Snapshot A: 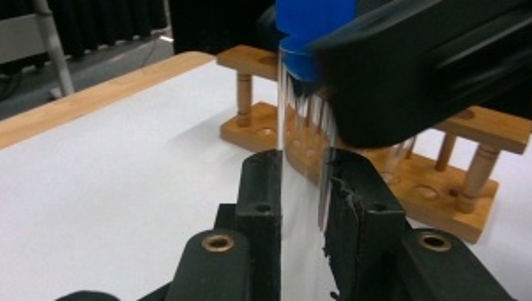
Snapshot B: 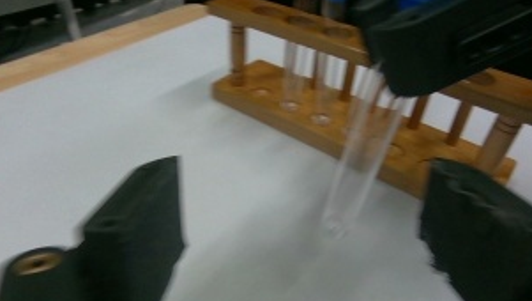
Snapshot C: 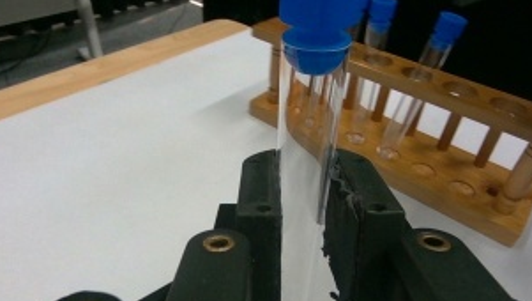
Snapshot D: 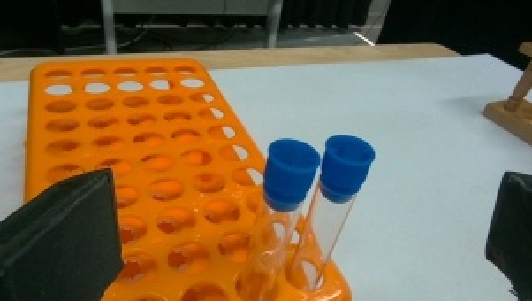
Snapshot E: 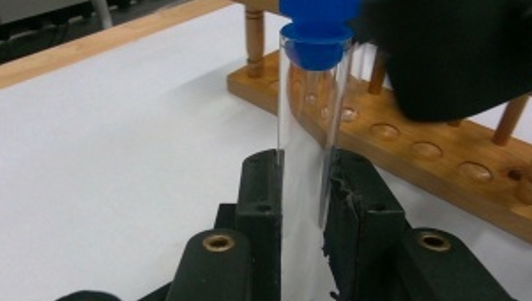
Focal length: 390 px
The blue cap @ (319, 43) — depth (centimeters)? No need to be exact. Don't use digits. Six centimetres
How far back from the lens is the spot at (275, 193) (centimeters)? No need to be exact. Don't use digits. Eight centimetres
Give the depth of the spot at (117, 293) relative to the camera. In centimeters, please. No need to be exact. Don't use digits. Eighteen centimetres
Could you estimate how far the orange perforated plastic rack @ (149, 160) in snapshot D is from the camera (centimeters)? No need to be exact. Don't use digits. Twenty-one centimetres
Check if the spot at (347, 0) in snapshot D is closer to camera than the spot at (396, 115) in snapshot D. Nope
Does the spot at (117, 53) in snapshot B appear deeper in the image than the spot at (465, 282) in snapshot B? Yep
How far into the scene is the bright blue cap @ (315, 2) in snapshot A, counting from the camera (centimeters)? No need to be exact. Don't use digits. Six centimetres
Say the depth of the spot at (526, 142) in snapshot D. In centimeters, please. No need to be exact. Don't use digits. Forty-one centimetres
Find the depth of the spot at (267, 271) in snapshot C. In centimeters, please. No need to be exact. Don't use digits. Eight centimetres
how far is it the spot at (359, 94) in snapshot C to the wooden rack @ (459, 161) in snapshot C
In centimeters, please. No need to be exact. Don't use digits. Twelve centimetres
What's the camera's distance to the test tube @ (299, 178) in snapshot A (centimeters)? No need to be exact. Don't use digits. Eight centimetres
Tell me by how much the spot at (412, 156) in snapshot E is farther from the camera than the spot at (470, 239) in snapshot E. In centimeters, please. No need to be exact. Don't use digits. Three centimetres
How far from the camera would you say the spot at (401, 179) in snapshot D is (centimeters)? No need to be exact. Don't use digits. Thirty-two centimetres
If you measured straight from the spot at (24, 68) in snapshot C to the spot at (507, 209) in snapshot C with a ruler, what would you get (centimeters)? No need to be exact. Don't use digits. One hundred ninety-three centimetres
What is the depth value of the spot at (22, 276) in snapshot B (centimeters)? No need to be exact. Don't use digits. Six centimetres
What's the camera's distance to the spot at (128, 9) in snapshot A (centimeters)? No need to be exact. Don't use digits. Two hundred thirty-two centimetres
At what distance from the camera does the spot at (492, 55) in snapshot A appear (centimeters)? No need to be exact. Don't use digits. Seven centimetres
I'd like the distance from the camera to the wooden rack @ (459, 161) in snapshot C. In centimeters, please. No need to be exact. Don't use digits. Thirty-one centimetres
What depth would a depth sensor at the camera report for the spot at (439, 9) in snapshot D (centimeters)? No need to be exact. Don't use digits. One hundred thirty-five centimetres
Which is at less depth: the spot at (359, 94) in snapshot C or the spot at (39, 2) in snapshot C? The spot at (359, 94) in snapshot C
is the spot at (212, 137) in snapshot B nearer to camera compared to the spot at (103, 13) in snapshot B Yep
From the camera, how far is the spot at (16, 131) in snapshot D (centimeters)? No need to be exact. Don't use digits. Twenty-nine centimetres
